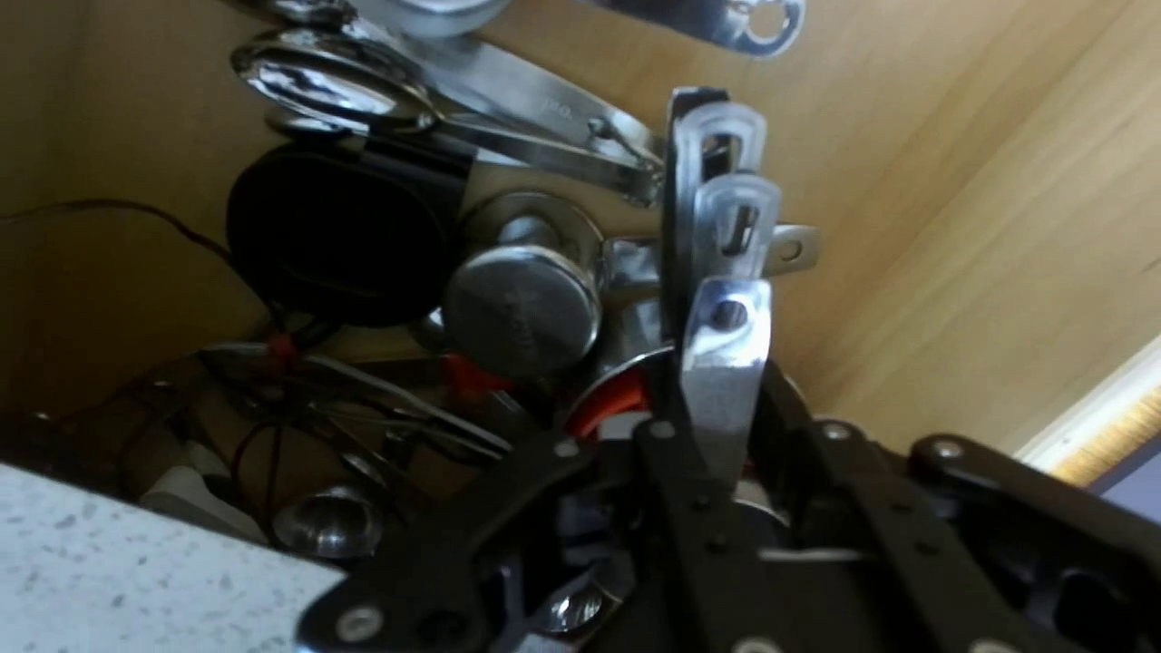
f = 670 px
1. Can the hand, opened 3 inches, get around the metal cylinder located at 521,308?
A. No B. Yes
B. Yes
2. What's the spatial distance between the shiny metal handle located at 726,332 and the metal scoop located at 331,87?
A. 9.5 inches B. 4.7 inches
B. 4.7 inches
